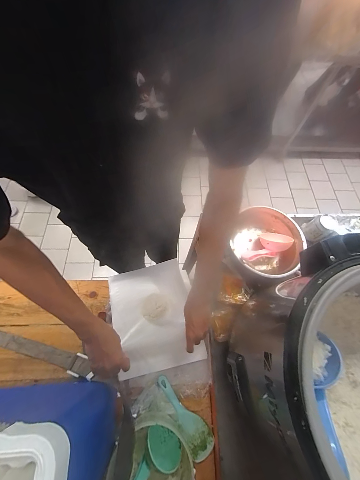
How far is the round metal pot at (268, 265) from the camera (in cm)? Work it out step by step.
Opposite edges: (229, 245), (307, 245)
Real size ≈ 24.8 cm
Size in pixels = 307 - 229 = 78 px
Focal length ≈ 200 px
Distance from the camera = focal length × real size / size in pixels = 200 × 24.8 / 78 = 63.6 cm
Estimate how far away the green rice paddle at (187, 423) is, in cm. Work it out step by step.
Opposite edges: (163, 375), (203, 461)
Real size ≈ 24.3 cm
Size in pixels = √((203 - 163)² + (461 - 375)²) = 95 px
Distance from the camera = focal length × real size / size in pixels = 200 × 24.3 / 95 = 51.2 cm
